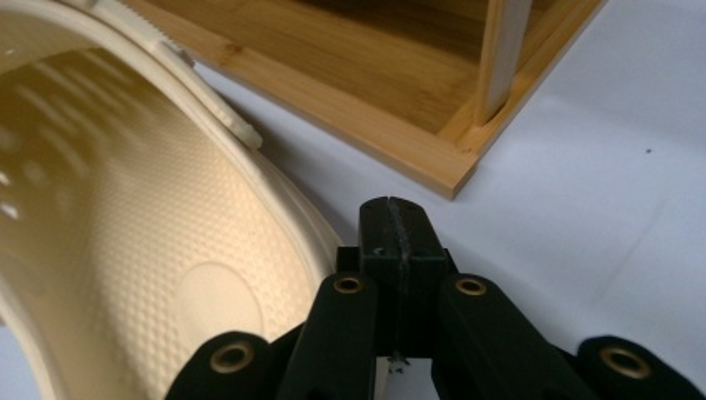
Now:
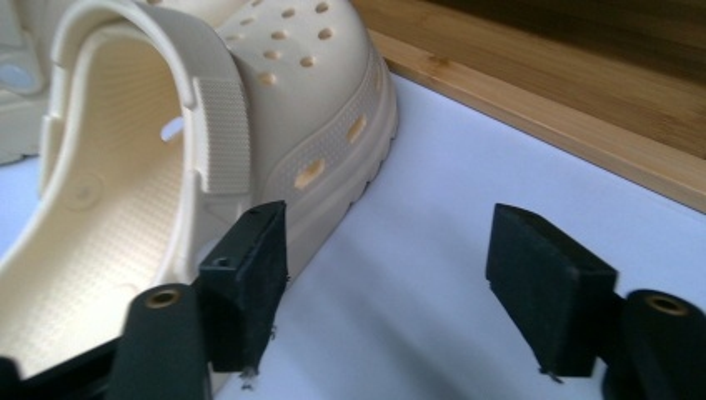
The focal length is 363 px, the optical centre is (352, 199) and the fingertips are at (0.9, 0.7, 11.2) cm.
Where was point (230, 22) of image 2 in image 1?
out of view
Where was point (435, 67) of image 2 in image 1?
[228, 55]
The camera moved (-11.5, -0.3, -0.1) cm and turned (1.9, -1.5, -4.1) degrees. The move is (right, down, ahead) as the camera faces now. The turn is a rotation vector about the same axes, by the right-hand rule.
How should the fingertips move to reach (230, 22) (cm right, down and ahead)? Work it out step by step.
Same point in image 1: out of view, so can't triangulate
Depth by eye ≈ 18.6 cm
Right of the camera = (x − centre x) × depth ÷ focal length = (230 − 352) × 18.6 ÷ 363 = -6.3 cm
Down from the camera = (y − centre y) × depth ÷ focal length = (22 − 199) × 18.6 ÷ 363 = -9.1 cm
From the fingertips = (right, down, depth) − fingertips = (-6.3, -9.1, 18.6) − (0.9, 0.7, 11.2) = (-7.2, -9.8, 7.4) cm
If I closed now, would that point be between the fingertips? no
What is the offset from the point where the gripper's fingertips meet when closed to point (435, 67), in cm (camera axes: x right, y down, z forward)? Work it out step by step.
Same point in image 1: (228, 55)
Lens distortion: small
Corrected for the turn = (228, 55) rotated by (-1.9, 1.5, 4.1) degrees = (250, 62)
Parallax in x = 250 − 435 = -185 px
Pixels from centre = 250 − 352 = -102 px
Depth = (focal length × move right − pixels from centre × move ahead) ÷ parallax = (363 × (-11.5) − (-102) × (-0.1)) ÷ (-185) = (-4174.5 − 10.2) ÷ (-185) = -4184.7 ÷ (-185) = 22.6 cm
Right of the camera = (x − centre x) × depth ÷ focal length = (435 − 352) × 22.6 ÷ 363 = 5.2 cm
Down from the camera = (y − centre y) × depth ÷ focal length = (67 − 199) × 22.6 ÷ 363 = -8.2 cm
From the fingertips = (right, down, depth) − fingertips = (5.2, -8.2, 22.6) − (0.9, 0.7, 11.2) = (4.3, -8.9, 11.4) cm
If I closed now, would that point be between the fingertips? no
